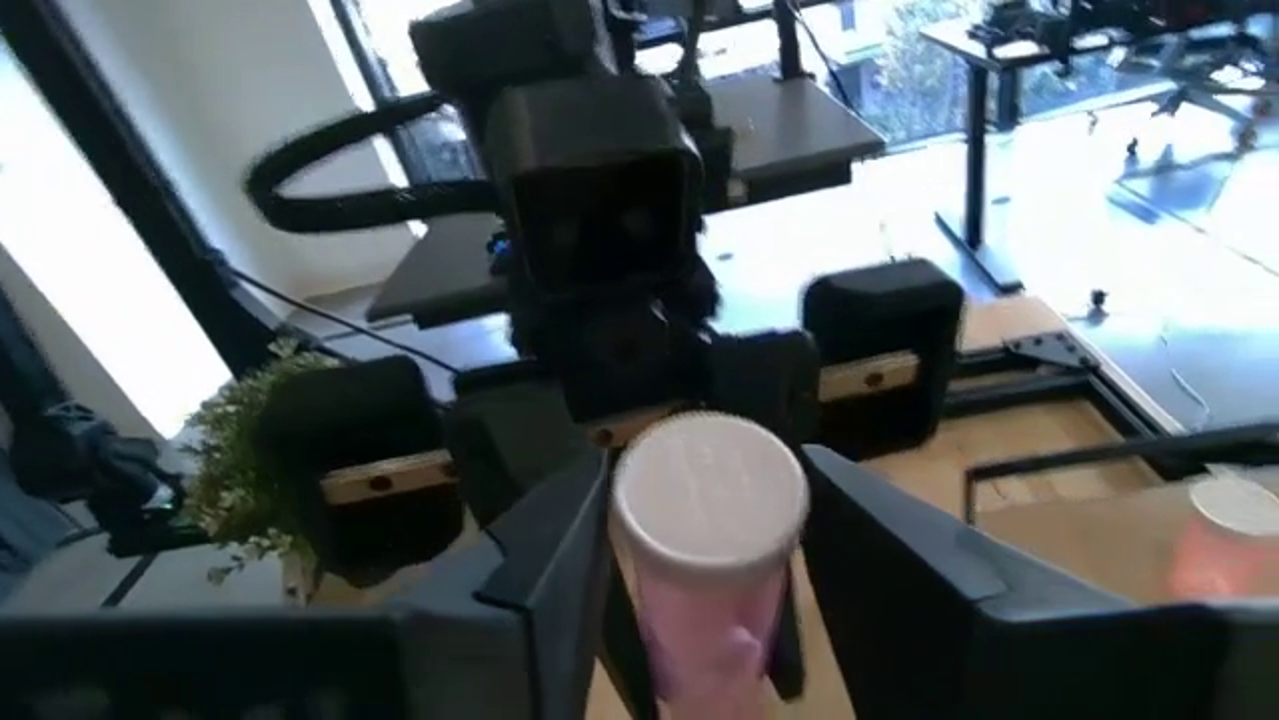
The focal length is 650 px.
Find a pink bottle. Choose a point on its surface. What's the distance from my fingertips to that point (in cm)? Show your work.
Where the fingertips would meet: at (715, 471), depth ≈ 10.9 cm
Pink bottle: at (708, 483), depth ≈ 9.3 cm
Forward = object depth - fingertip depth = 9.3 - 10.9 = -1.6 cm
Right of the fingertips ≈ -0.3 cm
Down from the fingertips ≈ -0.1 cm
Distance = √(forward² + right² + down²) = √((-1.6)² + (-0.3)² + (-0.1)²) = 1.6 cm
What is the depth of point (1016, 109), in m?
3.381
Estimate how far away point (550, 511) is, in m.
0.079
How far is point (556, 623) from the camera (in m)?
0.066
